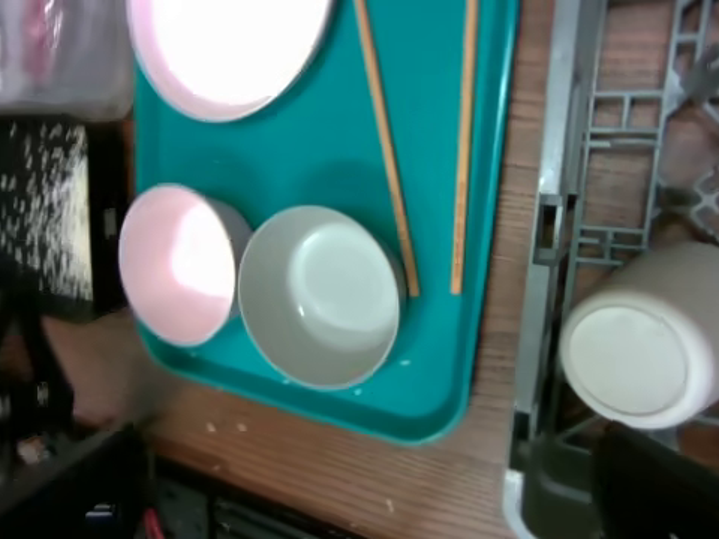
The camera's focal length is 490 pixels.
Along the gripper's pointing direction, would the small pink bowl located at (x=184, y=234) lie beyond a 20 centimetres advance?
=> yes
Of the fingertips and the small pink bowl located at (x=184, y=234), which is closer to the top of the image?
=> the small pink bowl located at (x=184, y=234)
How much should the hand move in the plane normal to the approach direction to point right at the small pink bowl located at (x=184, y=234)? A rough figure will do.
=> 16 centimetres to the left / 7 centimetres down
